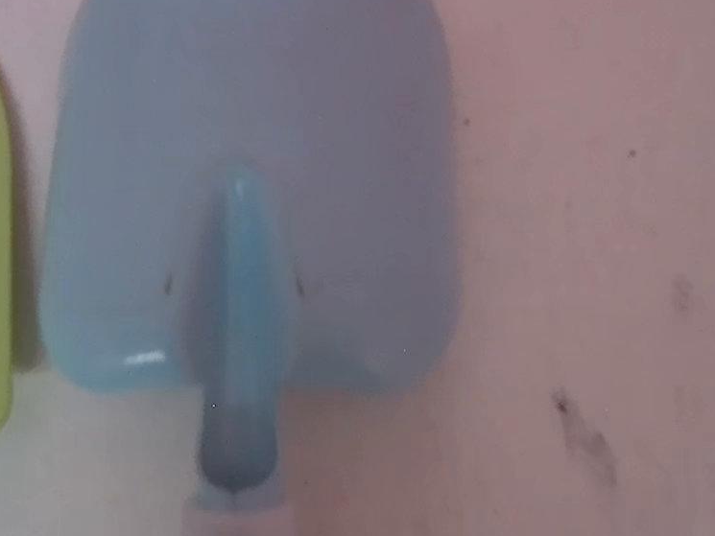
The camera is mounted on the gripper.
Is it point (676, 352) or point (326, 320) that's closer to the camera? Answer in a sentence. Comparing point (676, 352) and point (326, 320), the smaller distance from the camera belongs to point (326, 320).
Next: point (449, 376) or point (245, 394), which is closer to the camera? Answer in a sentence. Of point (449, 376) and point (245, 394), the camera is closer to point (245, 394).
Check: the blue shovel seen at (249, 102) nearer than 5 cm to camera? No.
